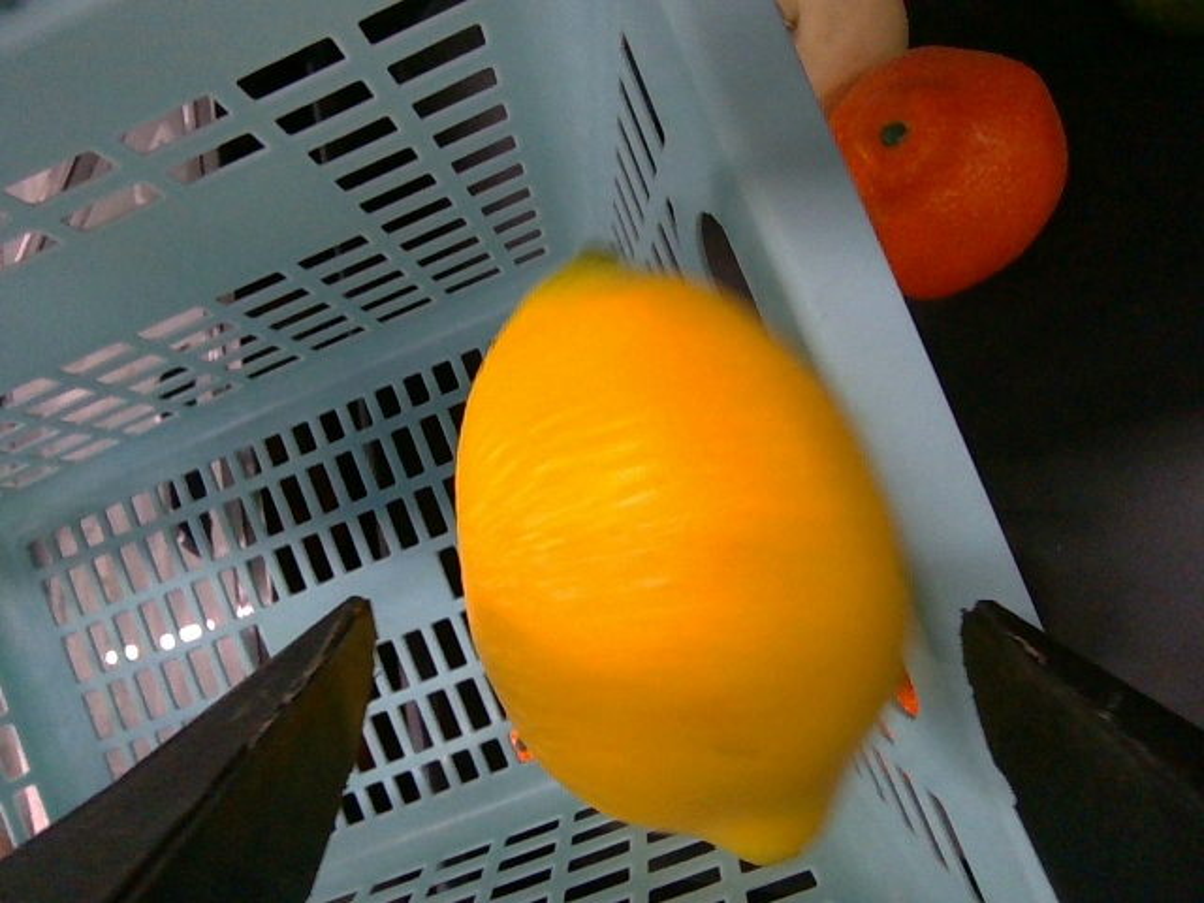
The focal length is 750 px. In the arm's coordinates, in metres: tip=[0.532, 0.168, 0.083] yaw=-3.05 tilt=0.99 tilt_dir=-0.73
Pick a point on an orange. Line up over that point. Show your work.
Orange: pixel (950, 140)
Where the gripper would land: (661, 628)
Error right in the picture ≈ -0.028 m (measured in the arm's xy plane; from this camera angle, the point appears right of the landing spot)
Error up in the picture ≈ 0.165 m
Picture right, in the arm's axes = (cos(yaw), sin(yaw)) = (cos(-3.05), sin(-3.05)) = (-0.996, -0.091)
Picture up, in the arm's axes = (-sin(yaw), cos(yaw)) = (0.091, -0.996)
Move = error right × picture right + error up × picture up = -0.028 × (-0.996, -0.091) + 0.165 × (0.091, -0.996) = (0.043, -0.162) m
New position = tip + move = (0.532, 0.168) + (0.043, -0.162) = (0.575, 0.006) m
Distance to move = √(0.043² + (-0.162)²) = 0.168 m
Lined up already (within 0.02 m)? 0.168 ≥ 0.02, so no
